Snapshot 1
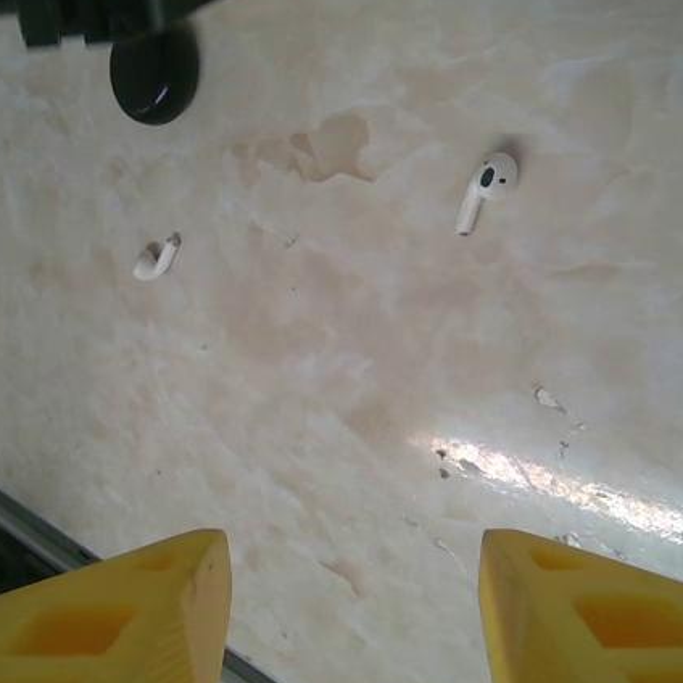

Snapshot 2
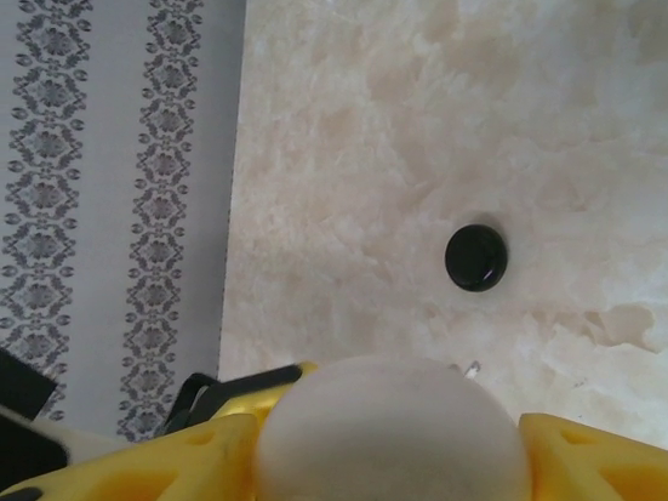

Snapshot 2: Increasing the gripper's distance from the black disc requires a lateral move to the left.
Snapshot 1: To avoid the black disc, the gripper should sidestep right.
